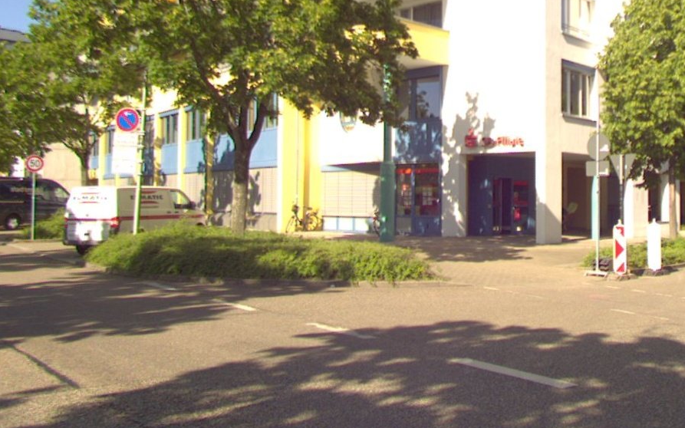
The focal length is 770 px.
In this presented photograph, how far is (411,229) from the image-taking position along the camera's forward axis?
29365 millimetres

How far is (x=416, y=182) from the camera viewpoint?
96.5 feet

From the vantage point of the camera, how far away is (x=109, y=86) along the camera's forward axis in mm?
29377

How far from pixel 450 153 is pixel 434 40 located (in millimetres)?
4083

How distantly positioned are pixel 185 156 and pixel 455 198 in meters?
19.3

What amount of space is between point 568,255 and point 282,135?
564 inches

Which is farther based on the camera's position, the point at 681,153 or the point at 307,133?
the point at 307,133

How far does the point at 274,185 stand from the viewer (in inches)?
1302

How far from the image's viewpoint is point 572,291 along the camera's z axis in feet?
46.7

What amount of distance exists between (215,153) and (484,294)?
2715 centimetres

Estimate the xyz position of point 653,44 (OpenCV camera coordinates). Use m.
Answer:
(8.86, -4.69, 20.72)

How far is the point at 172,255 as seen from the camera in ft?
54.0

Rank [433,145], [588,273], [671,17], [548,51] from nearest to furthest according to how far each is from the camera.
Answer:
1. [588,273]
2. [671,17]
3. [548,51]
4. [433,145]

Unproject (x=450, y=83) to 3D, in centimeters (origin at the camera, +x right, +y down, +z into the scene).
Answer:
(402, -467, 2793)

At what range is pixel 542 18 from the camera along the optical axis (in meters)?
24.9

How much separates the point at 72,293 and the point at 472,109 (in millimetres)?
16786

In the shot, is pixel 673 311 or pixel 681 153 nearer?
pixel 673 311

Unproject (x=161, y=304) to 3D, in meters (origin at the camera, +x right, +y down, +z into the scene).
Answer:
(-2.74, 1.36, 12.48)

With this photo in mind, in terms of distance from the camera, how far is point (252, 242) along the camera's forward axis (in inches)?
710

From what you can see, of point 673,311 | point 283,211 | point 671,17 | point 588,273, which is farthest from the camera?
point 283,211

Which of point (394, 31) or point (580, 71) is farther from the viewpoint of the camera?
point (580, 71)

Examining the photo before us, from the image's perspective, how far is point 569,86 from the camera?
86.7ft

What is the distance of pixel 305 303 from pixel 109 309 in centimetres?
286
